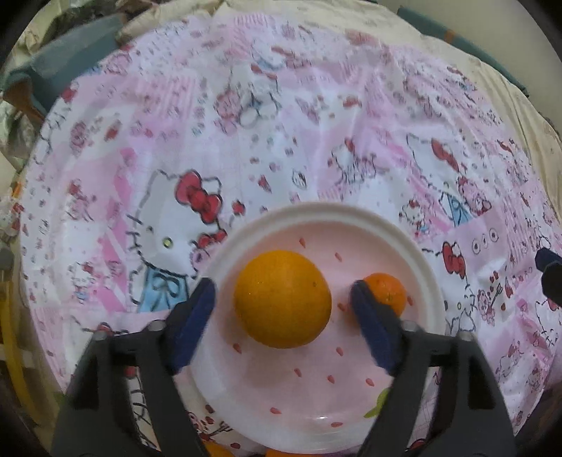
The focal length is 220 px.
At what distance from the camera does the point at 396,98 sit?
273 mm

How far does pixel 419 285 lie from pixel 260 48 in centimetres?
43.9

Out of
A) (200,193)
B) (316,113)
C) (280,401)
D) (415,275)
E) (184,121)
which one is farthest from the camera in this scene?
(316,113)

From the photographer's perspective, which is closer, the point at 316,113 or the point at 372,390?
the point at 372,390

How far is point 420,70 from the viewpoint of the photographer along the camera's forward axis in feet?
1.143

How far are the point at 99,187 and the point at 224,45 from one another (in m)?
0.310

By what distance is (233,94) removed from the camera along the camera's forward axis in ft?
0.782

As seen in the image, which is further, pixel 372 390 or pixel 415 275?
pixel 415 275

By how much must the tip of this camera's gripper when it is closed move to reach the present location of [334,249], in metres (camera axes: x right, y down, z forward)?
(0.044, -0.015, 0.046)

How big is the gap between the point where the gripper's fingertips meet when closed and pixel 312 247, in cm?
5.4

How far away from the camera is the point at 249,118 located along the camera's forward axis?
223mm

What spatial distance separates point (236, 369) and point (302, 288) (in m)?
0.085

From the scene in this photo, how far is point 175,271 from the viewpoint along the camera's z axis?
0.155m

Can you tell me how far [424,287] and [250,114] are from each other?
25.0cm

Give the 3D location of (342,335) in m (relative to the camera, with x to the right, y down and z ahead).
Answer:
(0.048, 0.087, 0.151)

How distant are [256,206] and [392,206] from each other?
133 millimetres

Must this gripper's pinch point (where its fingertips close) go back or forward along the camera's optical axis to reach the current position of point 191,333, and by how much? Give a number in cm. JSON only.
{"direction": "back", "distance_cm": 5.3}

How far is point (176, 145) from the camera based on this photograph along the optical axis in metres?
0.206

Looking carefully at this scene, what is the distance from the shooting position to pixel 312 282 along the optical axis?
11.6 cm

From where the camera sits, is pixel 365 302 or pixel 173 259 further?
pixel 173 259

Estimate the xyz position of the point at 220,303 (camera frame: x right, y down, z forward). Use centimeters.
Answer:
(-4.4, 5.5, 14.2)

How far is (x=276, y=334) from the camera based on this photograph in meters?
0.107

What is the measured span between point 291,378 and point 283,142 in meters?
0.210

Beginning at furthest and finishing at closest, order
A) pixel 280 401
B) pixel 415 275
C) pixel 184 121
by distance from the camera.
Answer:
1. pixel 184 121
2. pixel 415 275
3. pixel 280 401

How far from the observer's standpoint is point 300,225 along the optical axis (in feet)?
0.558

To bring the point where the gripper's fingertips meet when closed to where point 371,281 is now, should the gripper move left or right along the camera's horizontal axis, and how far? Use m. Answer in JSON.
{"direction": "right", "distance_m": 0.065}

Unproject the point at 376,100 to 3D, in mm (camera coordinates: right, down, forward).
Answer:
(146, -194, 270)
